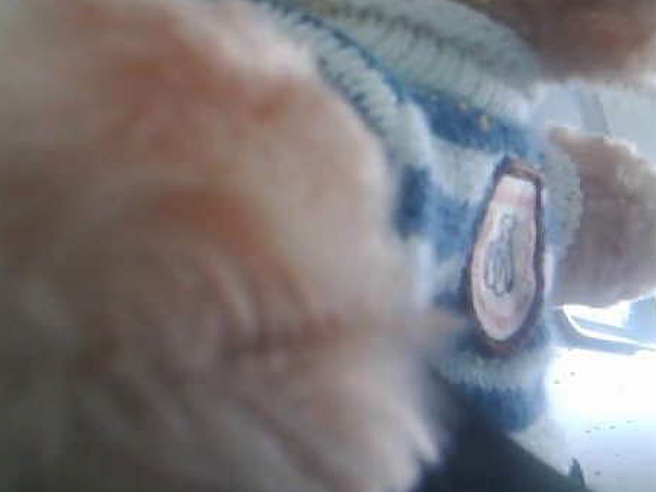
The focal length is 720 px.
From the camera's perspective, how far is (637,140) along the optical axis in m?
0.820

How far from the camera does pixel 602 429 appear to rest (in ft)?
1.664

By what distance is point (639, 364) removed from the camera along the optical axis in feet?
1.939

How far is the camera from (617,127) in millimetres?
783
